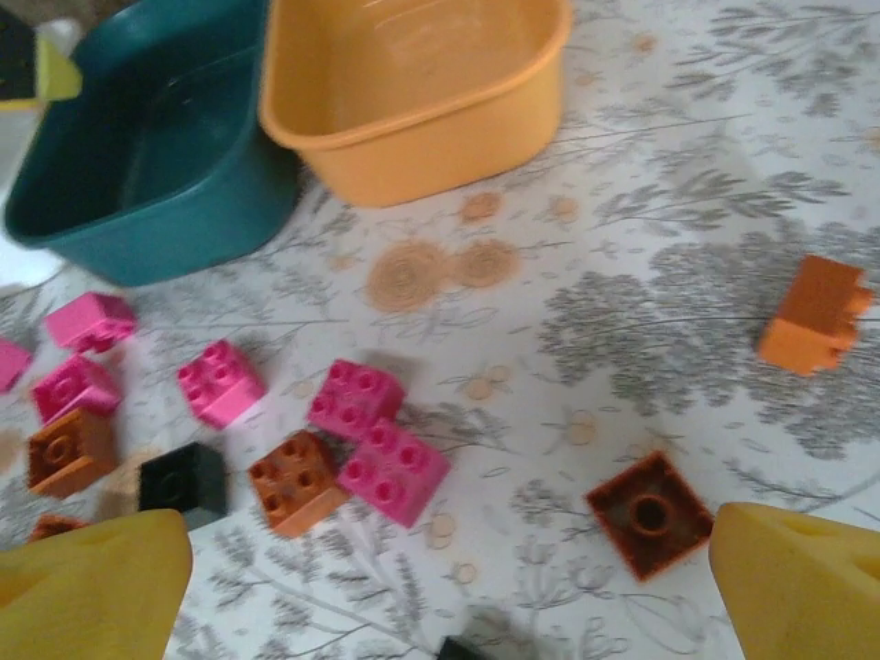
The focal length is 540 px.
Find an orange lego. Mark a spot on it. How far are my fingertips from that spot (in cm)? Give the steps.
Where the fingertips would meet: at (450, 534), depth: about 9.3 cm
Orange lego: at (811, 330), depth: about 18.1 cm
Ahead = object depth - fingertip depth = 18.1 - 9.3 = 8.8 cm
Right of the fingertips: about 12.4 cm
Down from the fingertips: about -3.5 cm
Total distance = sqrt(ahead^2 + right^2 + down^2) = sqrt(8.8^2 + 12.4^2 + (-3.5)^2) = 15.6 cm
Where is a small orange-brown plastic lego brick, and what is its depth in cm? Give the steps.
Location: (294, 484)
Edge pixels: (272, 451), (321, 519)
Size in pixels = sqrt((321 - 272)^2 + (519 - 451)^2) = 84 px
True size: about 3.6 cm
Depth = focal length * true size / size in pixels = 540 * 3.6 / 84 = 23.1 cm
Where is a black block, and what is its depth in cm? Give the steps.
Location: (184, 480)
Edge pixels: (140, 486), (226, 486)
Size in pixels = 226 - 140 = 86 px
True size: about 3.7 cm
Depth = focal length * true size / size in pixels = 540 * 3.7 / 86 = 23.2 cm
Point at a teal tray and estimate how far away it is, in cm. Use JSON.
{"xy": [154, 179], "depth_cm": 39.1}
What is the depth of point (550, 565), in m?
0.196
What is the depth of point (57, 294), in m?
0.361
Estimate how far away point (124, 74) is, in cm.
41.8
